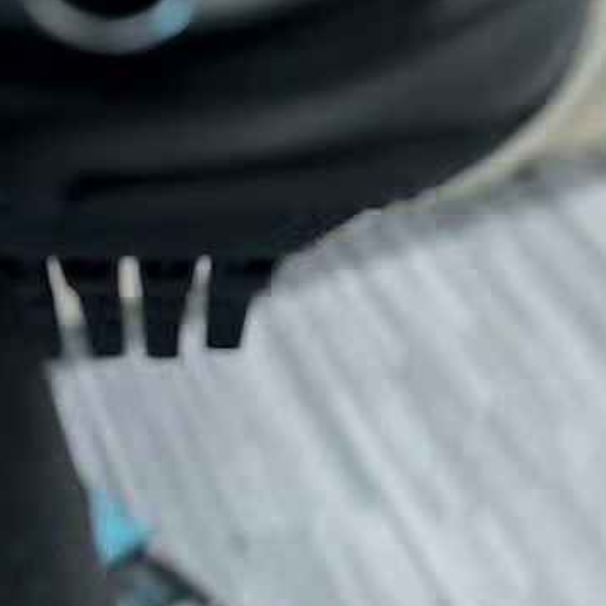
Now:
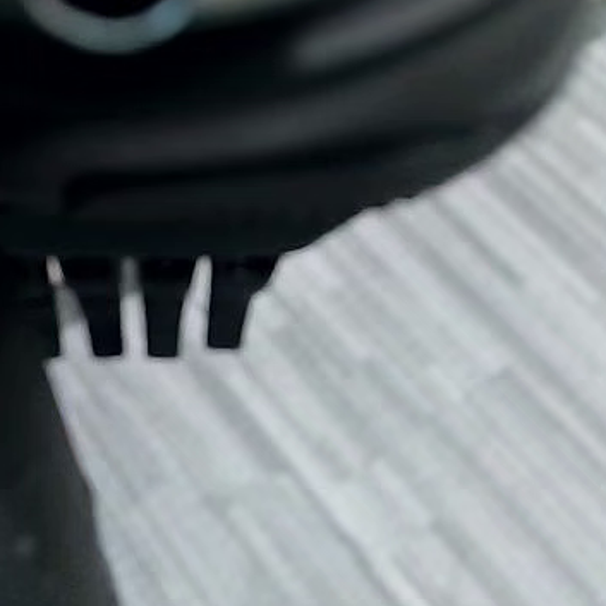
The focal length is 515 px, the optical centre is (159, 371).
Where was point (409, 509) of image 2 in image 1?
[518, 589]
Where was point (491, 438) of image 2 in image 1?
out of view
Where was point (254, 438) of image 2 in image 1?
[358, 474]
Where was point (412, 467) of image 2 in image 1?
[531, 546]
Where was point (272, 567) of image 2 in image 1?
out of view
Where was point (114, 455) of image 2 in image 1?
[211, 457]
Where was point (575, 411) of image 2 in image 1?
out of view
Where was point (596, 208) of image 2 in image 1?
out of view
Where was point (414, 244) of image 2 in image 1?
[582, 305]
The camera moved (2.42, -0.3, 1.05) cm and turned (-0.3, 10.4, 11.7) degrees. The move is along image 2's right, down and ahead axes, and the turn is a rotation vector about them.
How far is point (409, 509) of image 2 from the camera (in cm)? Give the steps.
In image 1: (518, 589)
Lens distortion: small
Corrected for the turn = (518, 589) rotated by (0.3, -10.4, -11.7) degrees = (425, 503)
Shift in x = 425 - 409 = 16 px
Pixels from centre = 425 - 159 = 266 px
Depth = (focal length * move right - pixels from centre * move ahead) / shift = (515 * 2.42 - 266 * 1.05) / 16 = (1246.3 - 279.3) / 16 = 967 / 16 = 60.4 cm
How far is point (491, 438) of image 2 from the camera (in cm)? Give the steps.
In image 1: out of view, so can't triangulate
Depth by eye ≈ 65.8 cm
